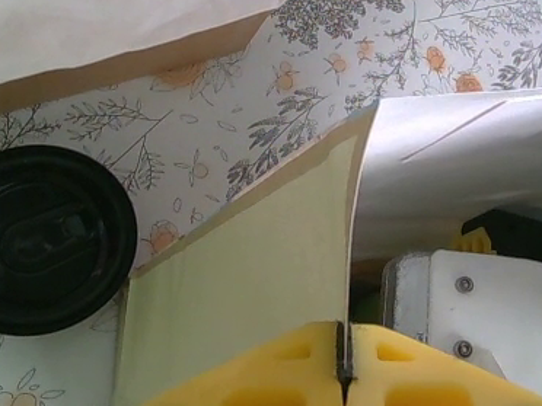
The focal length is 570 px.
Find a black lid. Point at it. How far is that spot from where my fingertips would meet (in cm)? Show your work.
Where the fingertips would meet: at (343, 352), depth ≈ 9.4 cm
Black lid: at (31, 235), depth ≈ 28.2 cm
Ahead = object depth - fingertip depth = 28.2 - 9.4 = 18.8 cm
Right of the fingertips ≈ -15.3 cm
Down from the fingertips ≈ 1.1 cm
Total distance = √(ahead² + right² + down²) = √(18.8² + (-15.3)² + 1.1²) = 24.3 cm
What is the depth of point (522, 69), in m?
0.514
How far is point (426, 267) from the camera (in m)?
0.179
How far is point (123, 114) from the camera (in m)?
0.339
